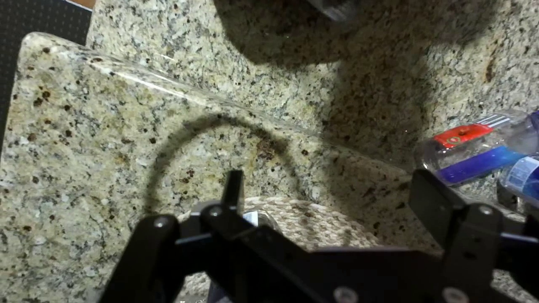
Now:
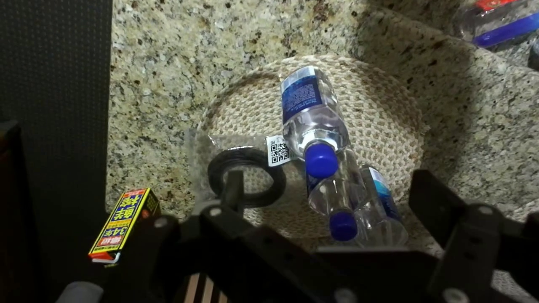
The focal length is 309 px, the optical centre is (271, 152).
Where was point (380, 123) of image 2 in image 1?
hidden
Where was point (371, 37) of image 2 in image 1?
[326, 177]
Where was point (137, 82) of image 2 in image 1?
[27, 228]
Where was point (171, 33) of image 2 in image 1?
[78, 170]
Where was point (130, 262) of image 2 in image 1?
on the gripper
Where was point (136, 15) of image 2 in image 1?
[33, 149]
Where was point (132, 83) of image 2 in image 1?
[20, 229]
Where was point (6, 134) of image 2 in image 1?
out of view
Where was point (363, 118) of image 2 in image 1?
hidden
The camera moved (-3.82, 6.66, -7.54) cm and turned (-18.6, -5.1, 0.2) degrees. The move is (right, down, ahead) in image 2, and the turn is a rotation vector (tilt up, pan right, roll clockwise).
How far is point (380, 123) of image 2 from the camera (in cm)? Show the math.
In image 1: hidden, so can't triangulate
Depth by eye ≈ 46.1 cm
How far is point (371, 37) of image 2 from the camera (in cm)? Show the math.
In image 1: (326, 177)
Lens distortion: small
Without the rotation = (326, 177) rotated by (18.6, 5.1, -0.2) degrees = (357, 74)
Parallax in y = 74 - 37 = 37 px
Pixels from centre = 74 - 152 = -78 px
Depth = (focal length · move down - pixels from centre · move ahead) / parallax = (309 · 6.66 - (-78) · (-7.54)) / 37 = (2057.94 - 588.12) / 37 = 1469.82 / 37 = 39.7 cm
